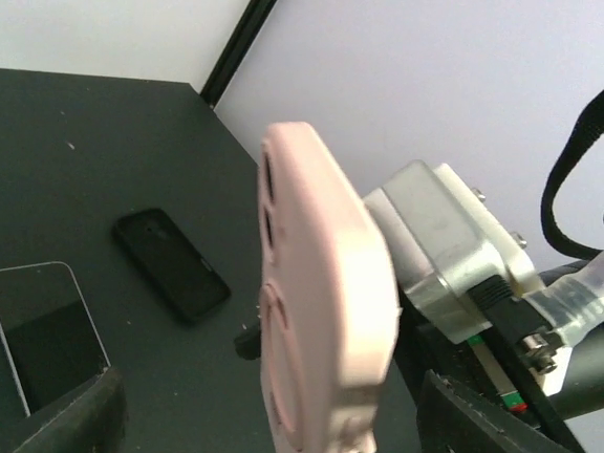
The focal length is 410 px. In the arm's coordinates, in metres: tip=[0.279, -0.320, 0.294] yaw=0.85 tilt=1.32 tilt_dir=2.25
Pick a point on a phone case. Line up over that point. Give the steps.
Phone case: at (311, 282)
Going straight down, the gripper lands at: (272, 397)
Error right in the image ≈ -0.004 m
Error up in the image ≈ 0.017 m
Image right, in the arm's axes = (cos(yaw), sin(yaw)) = (cos(0.85), sin(0.85)) = (0.660, 0.751)
Image up, in the arm's axes = (-sin(yaw), cos(yaw)) = (-0.751, 0.660)
Move = error right × image right + error up × image up = -0.004 × (0.660, 0.751) + 0.017 × (-0.751, 0.660) = (-0.015, 0.008) m
Goal = tip + move = (0.279, -0.320) + (-0.015, 0.008) = (0.264, -0.312) m
Length of the move = √((-0.015)² + 0.008²) = 0.017 m
Lined up to begin with (within 0.02 m)? 0.017 < 0.02, so yes
